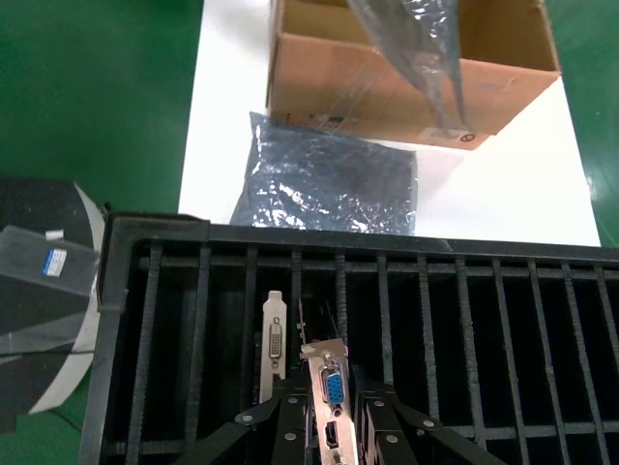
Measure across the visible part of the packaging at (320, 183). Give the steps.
Real size ~ 22.2 cm
Endpoints: (246, 169), (416, 203)
Apparent size = sqrt((416 - 246)**2 + (203 - 169)**2) = 173 px
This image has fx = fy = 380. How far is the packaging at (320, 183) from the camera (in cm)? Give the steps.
Distance from the camera = focal length * real size / apparent size = 380 * 22.2 / 173 = 48.8 cm
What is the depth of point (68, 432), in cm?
93.5
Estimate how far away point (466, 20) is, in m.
0.60
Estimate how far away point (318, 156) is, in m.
0.49
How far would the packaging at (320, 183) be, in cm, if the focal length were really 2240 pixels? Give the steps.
Distance from the camera = focal length * real size / apparent size = 2240 * 22.2 / 173 = 287.4 cm
